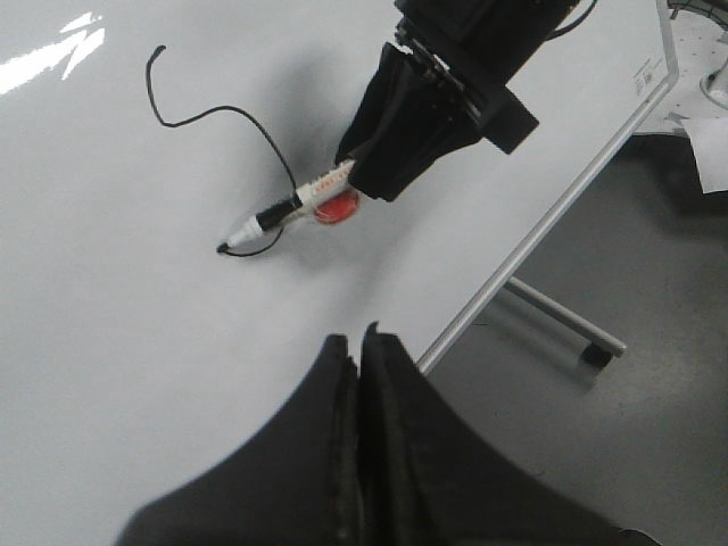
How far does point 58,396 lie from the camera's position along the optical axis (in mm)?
284

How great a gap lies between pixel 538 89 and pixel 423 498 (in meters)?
0.505

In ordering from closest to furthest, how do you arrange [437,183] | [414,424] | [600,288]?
[414,424] < [437,183] < [600,288]

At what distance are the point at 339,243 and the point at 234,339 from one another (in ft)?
0.319

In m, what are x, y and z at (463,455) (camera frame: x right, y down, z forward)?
(0.013, 0.026, 0.071)

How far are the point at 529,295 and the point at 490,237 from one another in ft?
2.860

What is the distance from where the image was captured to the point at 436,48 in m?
0.262

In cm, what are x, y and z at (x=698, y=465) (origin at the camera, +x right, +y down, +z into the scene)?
(67.9, 44.4, 114.3)

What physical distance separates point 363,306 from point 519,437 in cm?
90.1

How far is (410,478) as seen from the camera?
67 millimetres

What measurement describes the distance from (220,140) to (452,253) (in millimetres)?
221

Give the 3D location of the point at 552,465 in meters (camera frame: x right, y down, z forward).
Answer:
(0.379, 0.442, 1.139)

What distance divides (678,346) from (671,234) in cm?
34.8

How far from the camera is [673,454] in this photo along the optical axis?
3.795 ft

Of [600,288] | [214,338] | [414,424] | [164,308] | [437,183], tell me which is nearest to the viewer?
[414,424]

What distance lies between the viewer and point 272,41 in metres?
0.339

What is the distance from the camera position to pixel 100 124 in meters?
0.282

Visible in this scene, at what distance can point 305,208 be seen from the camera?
314 mm

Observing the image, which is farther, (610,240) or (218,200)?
(610,240)

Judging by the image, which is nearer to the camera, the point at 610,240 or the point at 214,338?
the point at 214,338

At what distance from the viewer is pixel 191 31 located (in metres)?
0.308

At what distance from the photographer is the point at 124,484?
1.023 feet

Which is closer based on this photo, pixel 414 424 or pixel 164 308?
pixel 414 424
